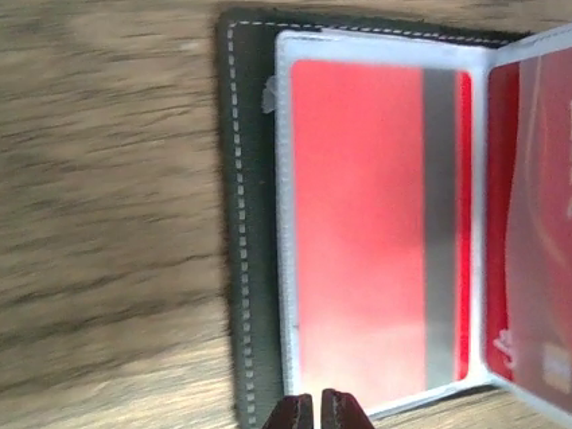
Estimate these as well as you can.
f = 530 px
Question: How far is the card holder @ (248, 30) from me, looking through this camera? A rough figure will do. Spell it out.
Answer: Five inches

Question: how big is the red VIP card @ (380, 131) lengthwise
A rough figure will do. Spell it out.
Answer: Four inches

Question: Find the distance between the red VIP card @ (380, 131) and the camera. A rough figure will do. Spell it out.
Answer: Five inches

